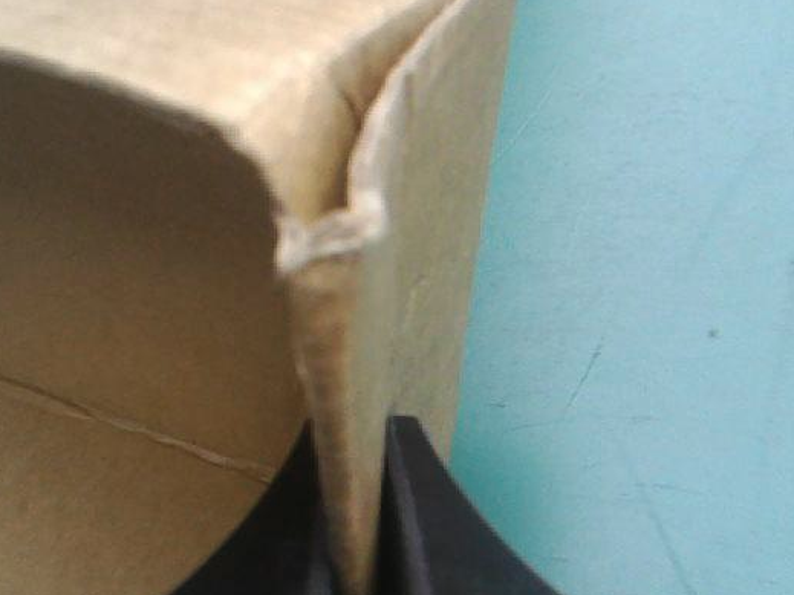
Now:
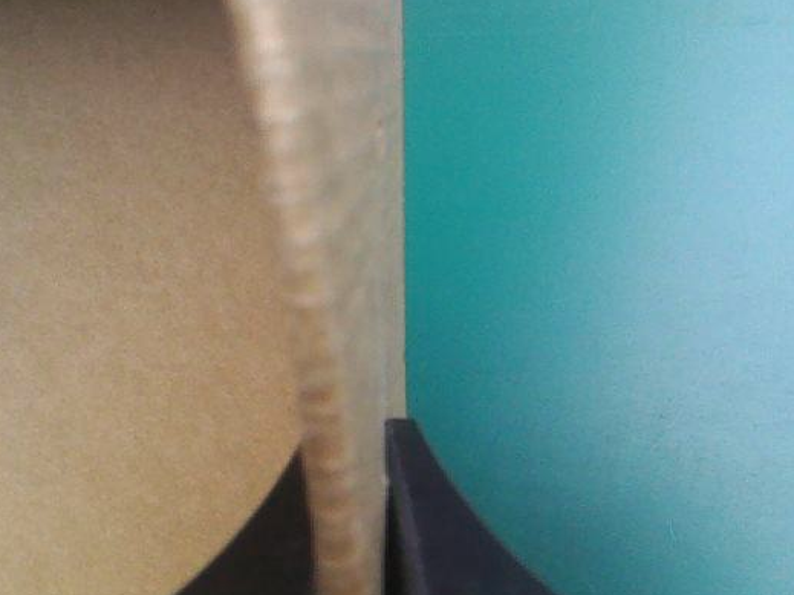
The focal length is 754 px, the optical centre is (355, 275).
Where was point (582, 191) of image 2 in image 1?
out of view
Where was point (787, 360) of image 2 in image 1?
[628, 32]
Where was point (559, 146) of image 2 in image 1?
out of view
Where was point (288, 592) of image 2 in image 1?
on the gripper
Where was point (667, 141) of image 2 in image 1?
out of view
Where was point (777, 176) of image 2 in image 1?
out of view
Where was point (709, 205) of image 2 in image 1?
out of view
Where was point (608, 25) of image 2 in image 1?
out of view
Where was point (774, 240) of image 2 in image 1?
out of view
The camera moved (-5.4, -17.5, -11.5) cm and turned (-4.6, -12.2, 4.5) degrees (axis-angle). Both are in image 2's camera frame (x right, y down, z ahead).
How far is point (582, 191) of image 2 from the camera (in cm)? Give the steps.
Match in image 1: out of view, so can't triangulate
Depth by eye ~ 46.8 cm
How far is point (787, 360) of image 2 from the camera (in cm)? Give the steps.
Match in image 1: (628, 32)
Lens distortion: small
With the camera's turn undone = (628, 32) rotated by (4.6, 12.2, -4.5) degrees = (815, -99)
Parallax in y = -99 - 360 = -459 px
Pixels from centre = -99 - 275 = -374 px
Depth = (focal length * move down - pixels from centre * move ahead) / parallax = (754 * (-17.5) - (-374) * (-11.5)) / (-459) = (-13195 - 4301) / (-459) = -17496 / (-459) = 38.1 cm
